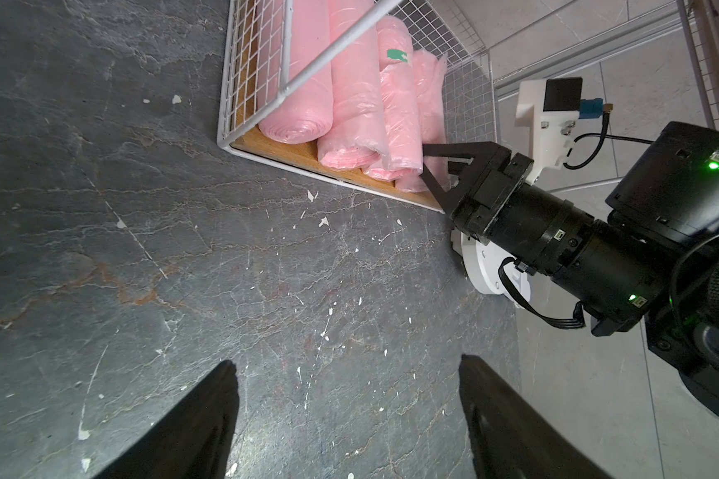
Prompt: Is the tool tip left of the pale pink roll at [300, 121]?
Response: no

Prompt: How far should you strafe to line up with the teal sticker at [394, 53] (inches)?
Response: Best guess: 1.5 inches right.

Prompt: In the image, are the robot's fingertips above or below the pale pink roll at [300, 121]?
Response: In the image, the robot's fingertips are below the pale pink roll at [300, 121].

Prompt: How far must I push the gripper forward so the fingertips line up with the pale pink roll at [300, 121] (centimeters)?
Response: 12.2 centimeters forward.

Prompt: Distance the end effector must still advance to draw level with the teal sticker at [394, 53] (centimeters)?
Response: Estimated 22.4 centimeters.

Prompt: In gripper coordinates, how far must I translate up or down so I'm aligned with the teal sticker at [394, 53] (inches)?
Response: Shift 3.9 inches up.

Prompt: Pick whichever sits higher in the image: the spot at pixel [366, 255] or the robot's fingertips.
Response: The spot at pixel [366, 255] is higher in the image.

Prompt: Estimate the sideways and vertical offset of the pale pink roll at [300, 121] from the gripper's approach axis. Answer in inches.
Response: Go 1.3 inches left and 2.4 inches up.

